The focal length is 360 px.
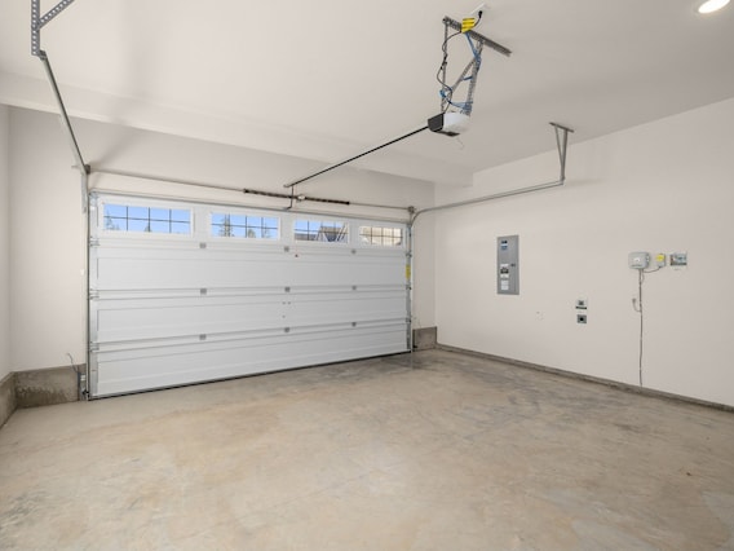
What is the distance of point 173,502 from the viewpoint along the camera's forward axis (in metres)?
2.17

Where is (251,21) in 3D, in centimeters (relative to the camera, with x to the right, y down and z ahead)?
(-80, -174, 245)

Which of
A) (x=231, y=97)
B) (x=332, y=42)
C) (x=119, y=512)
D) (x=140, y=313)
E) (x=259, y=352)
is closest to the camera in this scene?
(x=119, y=512)

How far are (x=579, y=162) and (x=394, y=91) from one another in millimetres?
2983

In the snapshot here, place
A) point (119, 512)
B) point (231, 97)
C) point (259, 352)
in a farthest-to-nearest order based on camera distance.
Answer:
point (259, 352), point (231, 97), point (119, 512)

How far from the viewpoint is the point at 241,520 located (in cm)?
202

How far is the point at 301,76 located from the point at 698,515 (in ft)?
13.4

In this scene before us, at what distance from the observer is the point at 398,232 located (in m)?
6.64

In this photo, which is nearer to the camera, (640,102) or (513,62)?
(513,62)

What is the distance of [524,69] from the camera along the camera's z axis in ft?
10.3

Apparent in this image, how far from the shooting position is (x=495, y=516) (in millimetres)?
2115

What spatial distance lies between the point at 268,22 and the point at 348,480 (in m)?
3.16

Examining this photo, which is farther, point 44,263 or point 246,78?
point 44,263

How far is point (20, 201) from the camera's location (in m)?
3.60

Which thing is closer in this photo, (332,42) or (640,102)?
(332,42)

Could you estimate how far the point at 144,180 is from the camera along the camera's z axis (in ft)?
13.9

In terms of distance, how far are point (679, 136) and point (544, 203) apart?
5.17 feet

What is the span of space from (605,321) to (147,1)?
18.2 feet

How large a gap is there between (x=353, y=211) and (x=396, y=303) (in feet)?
5.88

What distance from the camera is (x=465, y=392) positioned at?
439 cm

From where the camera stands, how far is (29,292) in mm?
3654

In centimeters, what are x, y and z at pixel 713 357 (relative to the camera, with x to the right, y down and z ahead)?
(355, 84, 393)

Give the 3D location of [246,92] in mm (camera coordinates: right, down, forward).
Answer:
(-1156, -1741, 3409)
